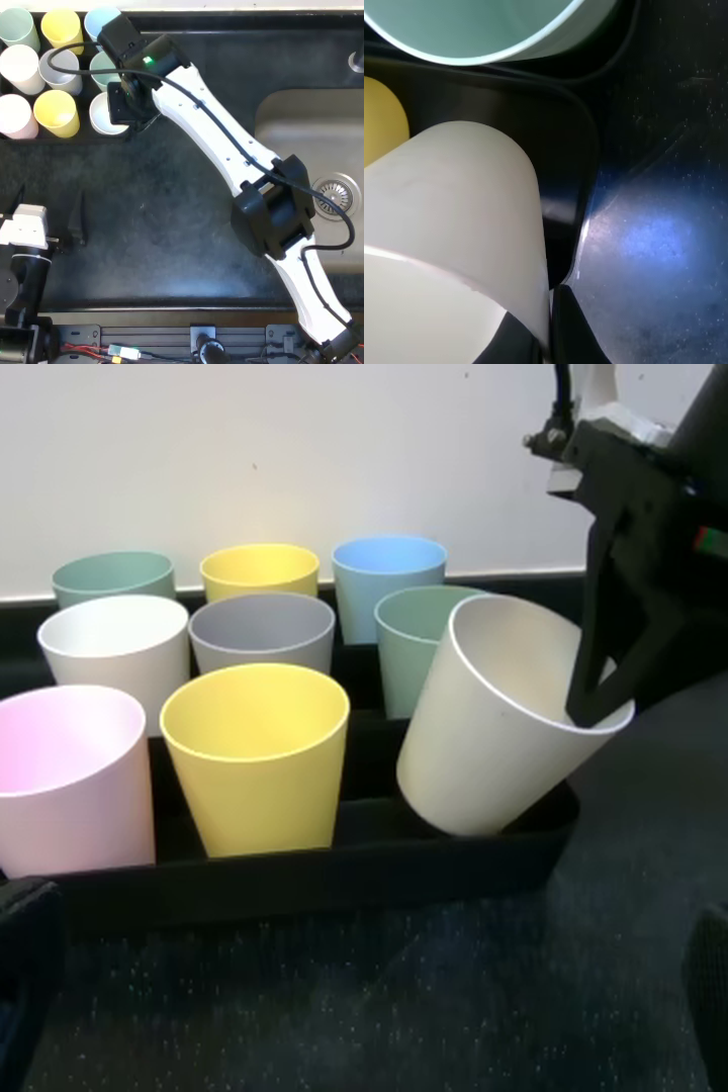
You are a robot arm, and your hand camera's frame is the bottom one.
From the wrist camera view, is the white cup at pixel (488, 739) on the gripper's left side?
No
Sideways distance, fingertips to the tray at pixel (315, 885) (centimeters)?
2.1 left
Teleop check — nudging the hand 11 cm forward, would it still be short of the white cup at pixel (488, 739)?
Yes
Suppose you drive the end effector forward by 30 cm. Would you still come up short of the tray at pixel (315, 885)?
No
